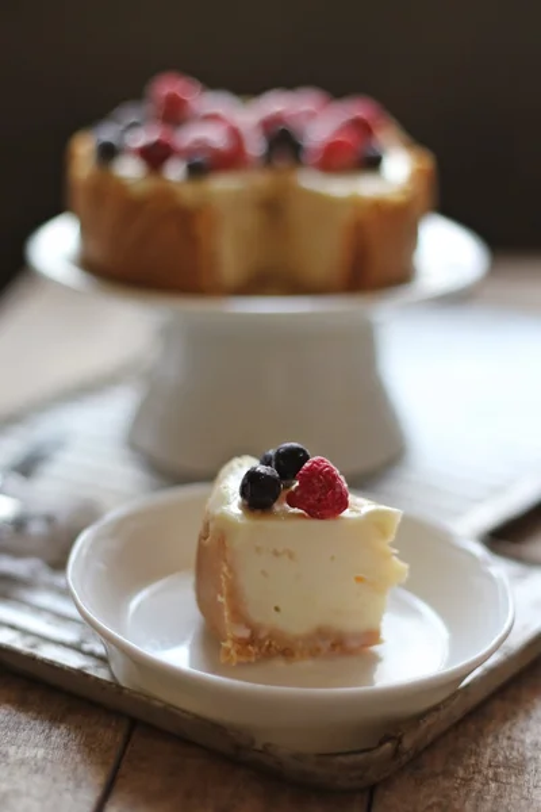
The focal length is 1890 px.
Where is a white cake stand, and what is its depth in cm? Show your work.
Location: (271, 360)
Endpoints: (31, 267), (486, 271)
Size in the image = √((486 - 31)² + (271 - 267)²) = 455 px
Real size ≈ 19.5 cm
Distance = focal length · real size / size in the image = 1890 · 19.5 / 455 = 81.0 cm
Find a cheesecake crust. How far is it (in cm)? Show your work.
Location: (191, 241)
Endpoints: (80, 225), (415, 238)
Size in the image = √((415 - 80)² + (238 - 225)²) = 335 px
Real size ≈ 14.7 cm
Distance = focal length · real size / size in the image = 1890 · 14.7 / 335 = 82.9 cm
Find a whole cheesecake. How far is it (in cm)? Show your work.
Location: (248, 192)
Endpoints: (69, 187), (434, 198)
Size in the image = √((434 - 69)² + (198 - 187)²) = 365 px
Real size ≈ 16.4 cm
Distance = focal length · real size / size in the image = 1890 · 16.4 / 365 = 84.9 cm
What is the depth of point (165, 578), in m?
0.680
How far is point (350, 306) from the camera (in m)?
0.774
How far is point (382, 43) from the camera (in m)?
1.199
